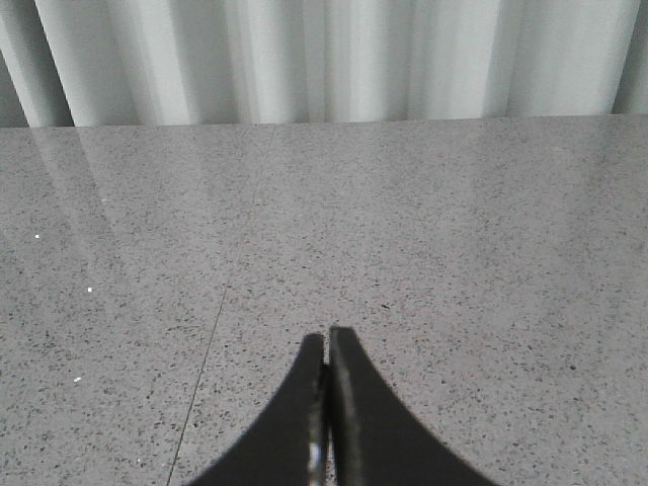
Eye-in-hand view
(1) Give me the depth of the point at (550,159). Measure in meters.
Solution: 0.560 meters
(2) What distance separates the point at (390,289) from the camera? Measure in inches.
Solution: 15.2 inches
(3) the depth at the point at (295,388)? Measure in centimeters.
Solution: 8.7 centimeters
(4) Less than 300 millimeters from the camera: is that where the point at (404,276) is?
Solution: nope
